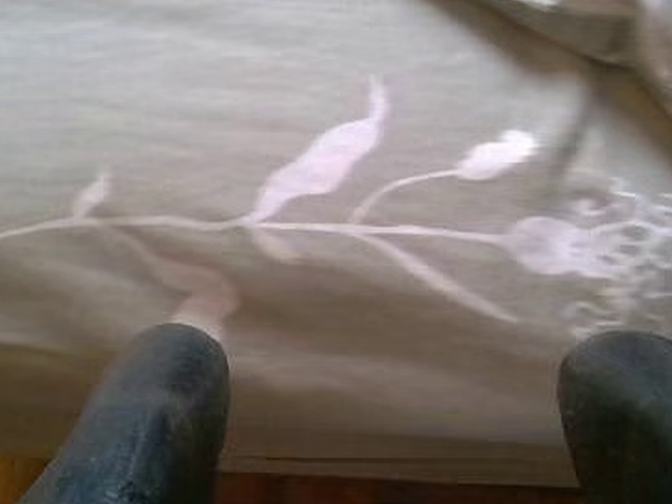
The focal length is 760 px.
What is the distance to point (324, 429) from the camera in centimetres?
30.2

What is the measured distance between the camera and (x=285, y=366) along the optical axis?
279 millimetres

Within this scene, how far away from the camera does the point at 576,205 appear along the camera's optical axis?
274 millimetres

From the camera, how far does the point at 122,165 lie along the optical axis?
11.16 inches

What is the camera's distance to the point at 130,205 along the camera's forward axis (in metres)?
0.281

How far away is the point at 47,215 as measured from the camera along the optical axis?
0.924 feet

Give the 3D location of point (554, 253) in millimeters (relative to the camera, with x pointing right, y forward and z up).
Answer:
(80, 271, -1)

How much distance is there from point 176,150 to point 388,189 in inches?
3.20

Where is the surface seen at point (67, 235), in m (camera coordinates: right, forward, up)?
(-0.101, 0.281, 0.006)

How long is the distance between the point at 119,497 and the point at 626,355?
0.208ft

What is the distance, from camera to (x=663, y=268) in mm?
256

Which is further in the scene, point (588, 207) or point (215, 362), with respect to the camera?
point (588, 207)

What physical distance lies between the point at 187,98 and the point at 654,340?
22.8 cm

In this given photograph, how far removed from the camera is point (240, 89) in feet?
0.947

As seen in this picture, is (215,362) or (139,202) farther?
(139,202)

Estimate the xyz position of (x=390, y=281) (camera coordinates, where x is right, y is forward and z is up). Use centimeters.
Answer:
(2.0, 27.0, -1.1)

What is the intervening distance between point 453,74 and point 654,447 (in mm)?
228

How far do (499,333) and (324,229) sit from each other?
0.245ft

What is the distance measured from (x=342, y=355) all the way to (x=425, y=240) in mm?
53

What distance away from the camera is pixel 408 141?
0.280 metres

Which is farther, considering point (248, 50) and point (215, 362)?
point (248, 50)
